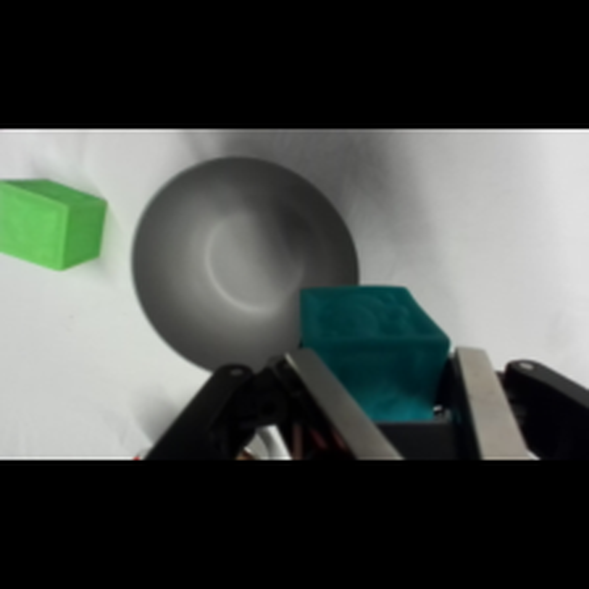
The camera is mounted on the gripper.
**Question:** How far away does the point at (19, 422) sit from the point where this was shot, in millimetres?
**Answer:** The point at (19, 422) sits about 373 millimetres away.

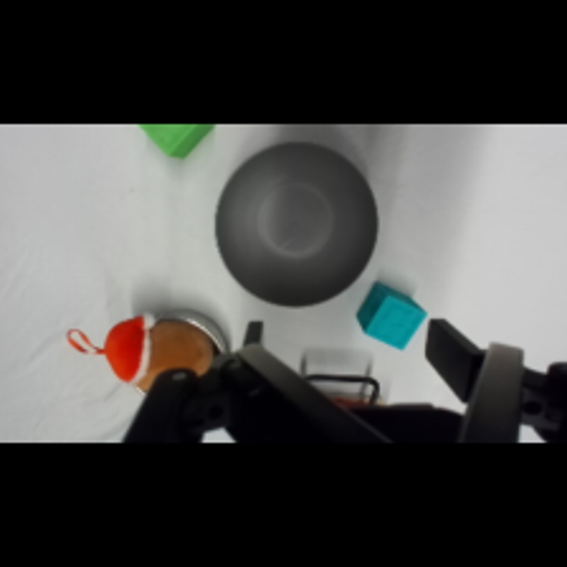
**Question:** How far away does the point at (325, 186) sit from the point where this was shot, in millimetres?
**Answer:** The point at (325, 186) sits about 364 millimetres away.

